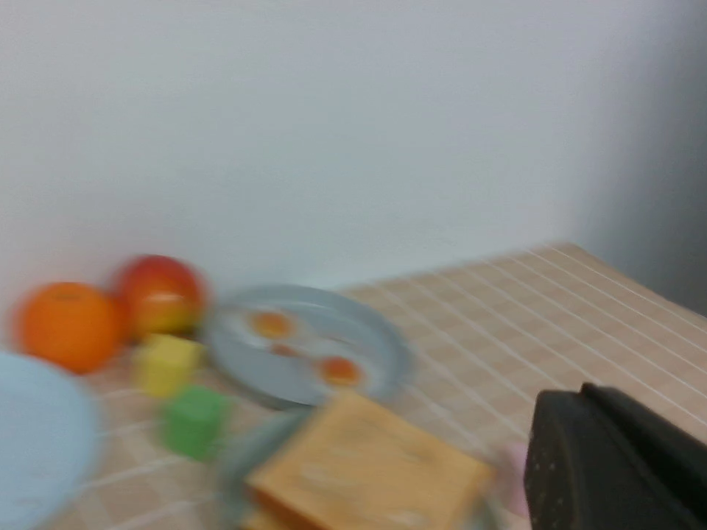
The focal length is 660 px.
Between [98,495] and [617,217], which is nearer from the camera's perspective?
[98,495]

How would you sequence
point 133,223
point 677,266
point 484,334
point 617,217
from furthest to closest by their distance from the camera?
point 677,266
point 617,217
point 484,334
point 133,223

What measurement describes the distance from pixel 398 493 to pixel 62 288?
0.294 meters

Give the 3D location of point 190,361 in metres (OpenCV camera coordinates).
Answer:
(-0.124, 0.074, 0.501)

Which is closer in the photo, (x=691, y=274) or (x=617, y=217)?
(x=617, y=217)

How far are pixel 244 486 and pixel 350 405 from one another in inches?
3.56

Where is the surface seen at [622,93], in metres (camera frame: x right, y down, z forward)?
(0.362, -0.232, 0.925)

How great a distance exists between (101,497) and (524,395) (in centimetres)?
38.1

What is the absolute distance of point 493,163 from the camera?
32.22 inches

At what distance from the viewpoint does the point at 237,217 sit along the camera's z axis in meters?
0.613

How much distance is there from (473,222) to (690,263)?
709 mm

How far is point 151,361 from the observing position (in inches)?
19.35

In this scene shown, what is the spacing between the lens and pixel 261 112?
57.8 centimetres

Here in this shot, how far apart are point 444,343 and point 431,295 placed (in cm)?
10.3

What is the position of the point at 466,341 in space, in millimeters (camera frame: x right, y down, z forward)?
(116, 79, 691)

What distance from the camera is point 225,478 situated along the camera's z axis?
1.395 ft

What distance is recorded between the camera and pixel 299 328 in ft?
2.049

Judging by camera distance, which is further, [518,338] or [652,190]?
[652,190]

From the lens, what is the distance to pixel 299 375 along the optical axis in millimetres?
559

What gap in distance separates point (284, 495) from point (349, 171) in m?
0.369

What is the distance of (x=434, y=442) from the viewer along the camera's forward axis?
45.4 cm

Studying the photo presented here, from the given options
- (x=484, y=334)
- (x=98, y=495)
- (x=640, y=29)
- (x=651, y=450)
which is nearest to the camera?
(x=651, y=450)

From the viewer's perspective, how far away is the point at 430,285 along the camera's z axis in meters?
0.796
